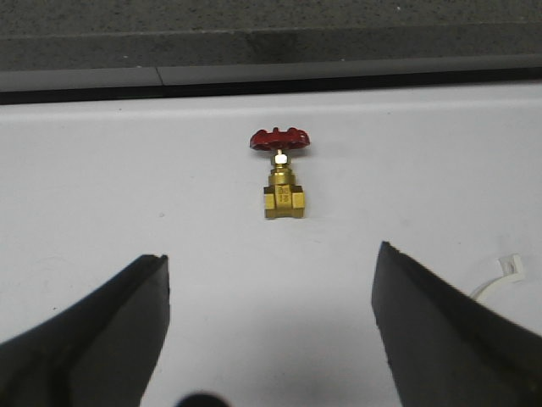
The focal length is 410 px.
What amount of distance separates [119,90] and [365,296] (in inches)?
11.54

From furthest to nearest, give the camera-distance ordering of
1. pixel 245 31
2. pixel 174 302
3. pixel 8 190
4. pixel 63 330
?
1. pixel 8 190
2. pixel 174 302
3. pixel 245 31
4. pixel 63 330

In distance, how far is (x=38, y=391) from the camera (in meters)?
0.06

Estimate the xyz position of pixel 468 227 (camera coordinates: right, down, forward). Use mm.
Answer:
(168, 37, 357)

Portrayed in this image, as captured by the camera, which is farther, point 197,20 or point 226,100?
point 226,100

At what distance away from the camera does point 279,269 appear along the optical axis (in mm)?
345

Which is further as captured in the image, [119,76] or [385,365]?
[119,76]

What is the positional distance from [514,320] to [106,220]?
0.34m

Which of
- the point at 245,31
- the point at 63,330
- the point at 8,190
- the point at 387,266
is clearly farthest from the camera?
the point at 8,190

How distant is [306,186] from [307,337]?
126mm

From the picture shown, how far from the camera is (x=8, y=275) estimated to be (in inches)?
13.39

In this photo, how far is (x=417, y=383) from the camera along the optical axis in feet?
0.29

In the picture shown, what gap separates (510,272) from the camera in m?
0.34

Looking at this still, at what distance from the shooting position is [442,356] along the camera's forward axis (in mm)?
80

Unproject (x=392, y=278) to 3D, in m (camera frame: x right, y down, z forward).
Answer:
(0.031, 0.024, 0.107)

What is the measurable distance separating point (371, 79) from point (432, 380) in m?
0.36

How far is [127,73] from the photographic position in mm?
373

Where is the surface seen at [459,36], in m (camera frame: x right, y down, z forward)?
(0.145, -0.115, 0.324)

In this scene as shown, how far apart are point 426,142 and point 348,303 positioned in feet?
0.54

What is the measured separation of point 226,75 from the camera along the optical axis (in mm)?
386

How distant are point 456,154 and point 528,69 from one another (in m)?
0.12

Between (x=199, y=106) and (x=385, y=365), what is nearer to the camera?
(x=385, y=365)

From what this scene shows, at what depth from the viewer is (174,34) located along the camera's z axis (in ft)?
1.02
